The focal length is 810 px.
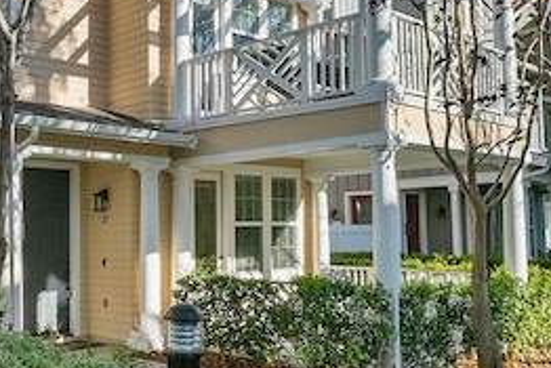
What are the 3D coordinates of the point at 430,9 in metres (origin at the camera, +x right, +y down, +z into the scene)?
(1.87, -2.15, 10.02)

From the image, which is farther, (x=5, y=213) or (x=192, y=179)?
(x=192, y=179)

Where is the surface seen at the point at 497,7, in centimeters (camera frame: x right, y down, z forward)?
(300, -244, 1132)

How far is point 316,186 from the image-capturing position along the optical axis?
13.7 metres

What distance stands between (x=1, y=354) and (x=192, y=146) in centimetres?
479

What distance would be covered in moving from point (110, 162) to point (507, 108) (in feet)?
17.6

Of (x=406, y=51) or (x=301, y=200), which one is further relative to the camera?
(x=301, y=200)

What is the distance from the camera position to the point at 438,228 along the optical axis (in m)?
25.8

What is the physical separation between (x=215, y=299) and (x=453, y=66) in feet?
13.9

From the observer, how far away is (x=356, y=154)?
12.1 metres

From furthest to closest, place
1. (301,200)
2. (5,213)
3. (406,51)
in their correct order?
1. (301,200)
2. (406,51)
3. (5,213)

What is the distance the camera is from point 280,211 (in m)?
13.1

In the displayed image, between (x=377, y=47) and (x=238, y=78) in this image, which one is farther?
(x=238, y=78)

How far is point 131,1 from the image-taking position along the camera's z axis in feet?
36.9

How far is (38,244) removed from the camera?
1088cm

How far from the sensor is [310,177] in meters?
13.5

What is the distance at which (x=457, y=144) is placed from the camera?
1082 centimetres

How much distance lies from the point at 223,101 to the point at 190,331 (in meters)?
6.73

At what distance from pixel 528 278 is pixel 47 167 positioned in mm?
6850

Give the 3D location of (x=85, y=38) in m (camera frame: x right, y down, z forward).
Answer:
(-2.72, -2.07, 11.20)

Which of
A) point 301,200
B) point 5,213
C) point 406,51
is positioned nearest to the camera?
point 5,213

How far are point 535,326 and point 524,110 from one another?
327cm

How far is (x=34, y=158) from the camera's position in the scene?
1050 centimetres
